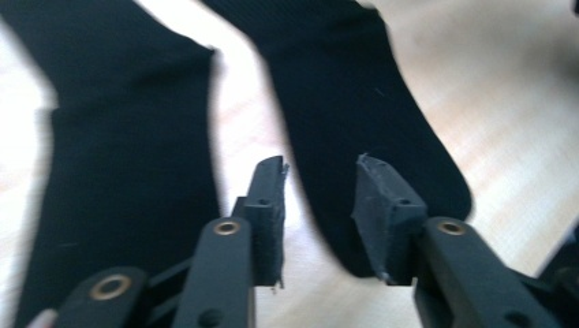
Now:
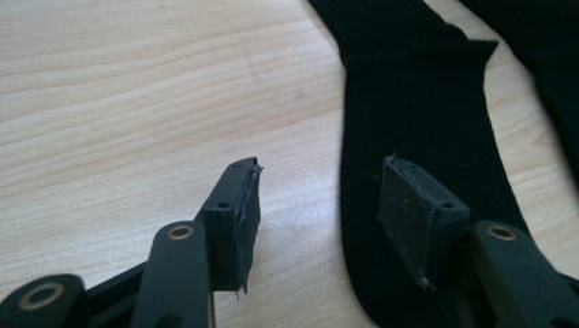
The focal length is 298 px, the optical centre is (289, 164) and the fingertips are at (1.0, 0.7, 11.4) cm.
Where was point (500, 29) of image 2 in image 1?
[237, 23]
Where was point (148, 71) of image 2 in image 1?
out of view
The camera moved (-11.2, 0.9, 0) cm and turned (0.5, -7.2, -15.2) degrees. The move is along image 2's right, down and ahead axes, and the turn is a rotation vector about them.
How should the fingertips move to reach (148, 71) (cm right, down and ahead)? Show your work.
Same point in image 1: out of view, so can't triangulate
Estimated depth ~ 16.6 cm
Right of the camera = (x - centre x) * depth / focal length = (148 - 289) * 16.6 / 298 = -7.9 cm
Down from the camera = (y - centre y) * depth / focal length = (71 - 164) * 16.6 / 298 = -5.2 cm
Offset = (right, down, depth) - fingertips = (-7.9, -5.2, 16.6) - (1.0, 0.7, 11.4) = (-8.9, -5.9, 5.2) cm
Would closing now pinch that exact spot? no
